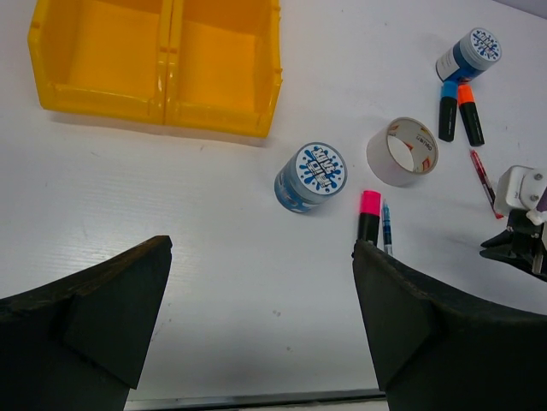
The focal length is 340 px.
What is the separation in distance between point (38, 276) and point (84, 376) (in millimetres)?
296

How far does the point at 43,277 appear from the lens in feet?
1.050

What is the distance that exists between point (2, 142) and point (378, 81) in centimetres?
49.1

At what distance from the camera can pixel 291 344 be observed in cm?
37.6

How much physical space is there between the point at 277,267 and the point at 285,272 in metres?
0.012

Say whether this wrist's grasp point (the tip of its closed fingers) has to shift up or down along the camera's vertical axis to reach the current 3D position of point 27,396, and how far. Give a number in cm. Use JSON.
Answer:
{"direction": "down", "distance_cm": 2.2}

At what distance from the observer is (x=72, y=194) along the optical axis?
0.347 m

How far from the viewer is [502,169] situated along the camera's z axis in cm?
55.1

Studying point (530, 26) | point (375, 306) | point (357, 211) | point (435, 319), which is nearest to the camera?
point (435, 319)

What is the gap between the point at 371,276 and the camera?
4.70 inches

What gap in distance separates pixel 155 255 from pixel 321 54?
1.501 ft

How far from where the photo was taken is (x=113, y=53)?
0.397m

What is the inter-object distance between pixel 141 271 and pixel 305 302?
300mm

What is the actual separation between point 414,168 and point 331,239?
0.178 m

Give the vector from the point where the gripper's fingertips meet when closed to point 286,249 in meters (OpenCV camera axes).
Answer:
(0.022, 0.032, 0.253)

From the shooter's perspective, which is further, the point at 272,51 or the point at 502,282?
the point at 502,282

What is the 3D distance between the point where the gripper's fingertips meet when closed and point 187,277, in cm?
23.5

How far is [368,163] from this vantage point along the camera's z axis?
47.0 centimetres

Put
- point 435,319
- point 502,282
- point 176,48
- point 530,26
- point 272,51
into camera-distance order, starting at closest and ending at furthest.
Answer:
point 435,319 < point 176,48 < point 272,51 < point 502,282 < point 530,26

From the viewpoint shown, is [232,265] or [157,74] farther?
[232,265]

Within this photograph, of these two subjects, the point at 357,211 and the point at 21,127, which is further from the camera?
the point at 357,211

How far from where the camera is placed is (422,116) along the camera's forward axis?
527mm

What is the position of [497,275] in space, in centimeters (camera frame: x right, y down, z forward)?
(32.9, 9.8, 48.9)

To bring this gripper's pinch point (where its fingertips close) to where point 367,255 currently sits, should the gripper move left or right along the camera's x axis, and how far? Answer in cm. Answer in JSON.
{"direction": "right", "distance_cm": 4.1}

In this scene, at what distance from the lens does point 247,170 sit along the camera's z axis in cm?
41.3

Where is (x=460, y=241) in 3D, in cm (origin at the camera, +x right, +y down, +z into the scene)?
(27.2, 4.8, 48.5)

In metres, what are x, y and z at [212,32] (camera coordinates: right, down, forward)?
(-0.082, -0.234, 0.444)
